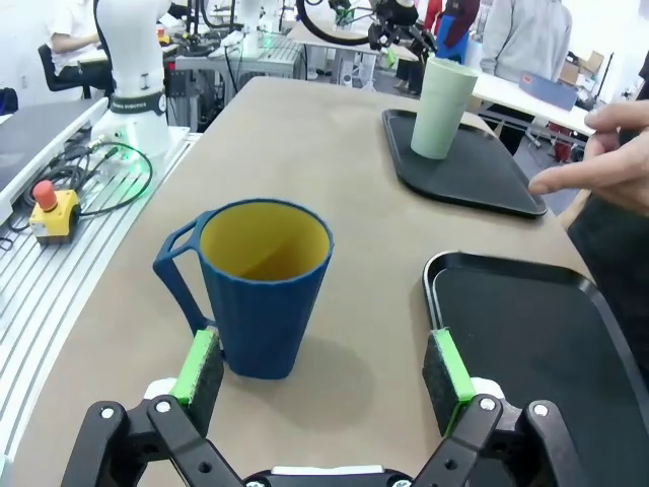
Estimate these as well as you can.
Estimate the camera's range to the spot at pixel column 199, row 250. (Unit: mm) About 190 mm.
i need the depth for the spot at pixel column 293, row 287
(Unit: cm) About 18.6 cm.
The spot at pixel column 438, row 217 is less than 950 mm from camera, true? Yes.
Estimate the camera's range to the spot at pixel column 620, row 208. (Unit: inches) About 16.5 in.
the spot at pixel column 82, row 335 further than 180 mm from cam Yes.
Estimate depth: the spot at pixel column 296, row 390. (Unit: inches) About 10.4 in.
